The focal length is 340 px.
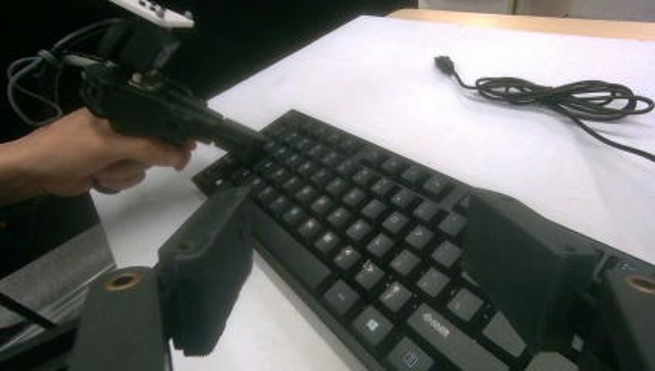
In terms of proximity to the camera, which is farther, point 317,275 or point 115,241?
point 115,241

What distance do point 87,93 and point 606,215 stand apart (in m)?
0.356

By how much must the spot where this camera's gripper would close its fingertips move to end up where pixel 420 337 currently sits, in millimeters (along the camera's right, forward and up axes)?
(36, 48, -66)

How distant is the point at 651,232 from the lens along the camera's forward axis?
189 millimetres

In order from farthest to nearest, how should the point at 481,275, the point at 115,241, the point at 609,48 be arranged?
the point at 609,48 > the point at 115,241 > the point at 481,275

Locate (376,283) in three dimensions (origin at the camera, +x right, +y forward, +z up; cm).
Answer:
(2.7, 18.5, -5.4)

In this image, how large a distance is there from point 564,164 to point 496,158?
4.5 centimetres

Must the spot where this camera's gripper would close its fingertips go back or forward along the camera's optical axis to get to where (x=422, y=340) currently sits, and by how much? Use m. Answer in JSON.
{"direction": "forward", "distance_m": 0.048}

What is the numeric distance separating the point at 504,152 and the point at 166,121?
260mm

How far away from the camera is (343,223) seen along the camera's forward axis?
0.222 m

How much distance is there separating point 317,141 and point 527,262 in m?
0.245

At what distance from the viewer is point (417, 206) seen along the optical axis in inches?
8.69

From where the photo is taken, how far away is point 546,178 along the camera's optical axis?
9.28 inches

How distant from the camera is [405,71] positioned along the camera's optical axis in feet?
1.314

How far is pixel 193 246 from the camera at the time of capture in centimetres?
6.9

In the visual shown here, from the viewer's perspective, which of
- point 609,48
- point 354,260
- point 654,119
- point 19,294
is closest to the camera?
point 354,260

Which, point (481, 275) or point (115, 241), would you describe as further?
point (115, 241)

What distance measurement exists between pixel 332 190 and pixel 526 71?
0.821 ft

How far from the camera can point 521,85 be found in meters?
0.302

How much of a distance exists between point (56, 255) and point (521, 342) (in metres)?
1.641

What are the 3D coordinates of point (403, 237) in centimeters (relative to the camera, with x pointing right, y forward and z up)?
(4.7, 20.6, -3.2)

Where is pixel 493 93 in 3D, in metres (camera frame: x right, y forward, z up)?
(0.155, 0.311, 0.086)

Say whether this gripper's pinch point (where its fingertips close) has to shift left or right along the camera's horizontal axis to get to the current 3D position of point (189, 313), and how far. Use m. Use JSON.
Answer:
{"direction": "left", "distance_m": 0.037}

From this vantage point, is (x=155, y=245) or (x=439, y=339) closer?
(x=439, y=339)

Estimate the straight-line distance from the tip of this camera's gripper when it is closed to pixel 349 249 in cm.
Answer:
9.9

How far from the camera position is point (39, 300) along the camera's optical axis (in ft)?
3.816

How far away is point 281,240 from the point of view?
0.751 feet
